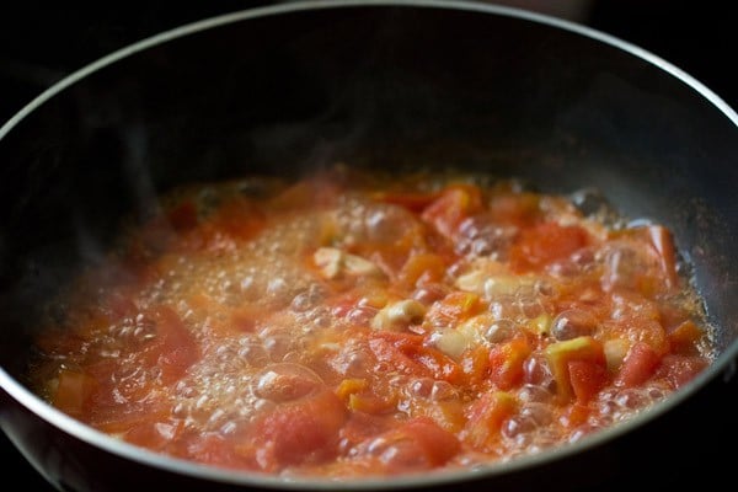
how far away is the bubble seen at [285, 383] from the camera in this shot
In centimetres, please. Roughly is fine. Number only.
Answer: 35
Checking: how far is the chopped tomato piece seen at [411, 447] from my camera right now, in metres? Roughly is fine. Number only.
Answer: 0.32
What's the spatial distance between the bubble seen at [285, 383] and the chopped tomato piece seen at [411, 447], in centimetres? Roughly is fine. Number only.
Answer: 4
